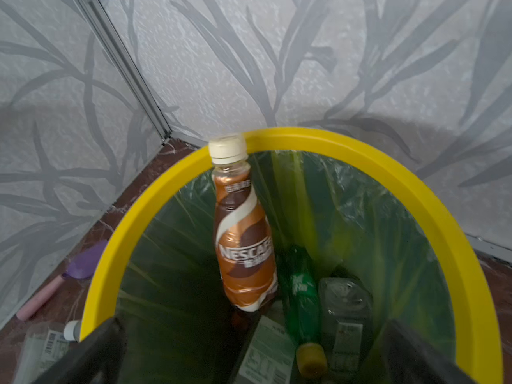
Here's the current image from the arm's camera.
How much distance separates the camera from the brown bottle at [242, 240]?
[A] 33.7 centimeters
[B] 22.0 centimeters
B
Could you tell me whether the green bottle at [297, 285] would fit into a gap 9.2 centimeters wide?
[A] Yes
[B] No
A
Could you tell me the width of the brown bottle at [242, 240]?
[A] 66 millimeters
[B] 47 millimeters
B
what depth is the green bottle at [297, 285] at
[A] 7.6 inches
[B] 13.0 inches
B
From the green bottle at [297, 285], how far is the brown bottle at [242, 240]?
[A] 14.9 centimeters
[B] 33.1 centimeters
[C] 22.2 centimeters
A
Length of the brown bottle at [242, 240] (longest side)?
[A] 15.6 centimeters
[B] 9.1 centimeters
A
